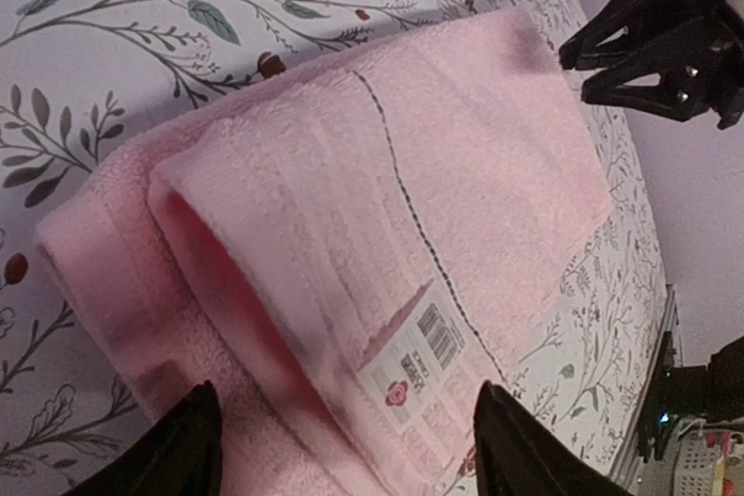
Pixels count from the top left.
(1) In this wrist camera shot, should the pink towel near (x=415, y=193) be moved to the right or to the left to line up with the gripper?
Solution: Left.
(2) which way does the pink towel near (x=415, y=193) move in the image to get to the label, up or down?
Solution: Down.
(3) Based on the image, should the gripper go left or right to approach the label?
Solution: Right.
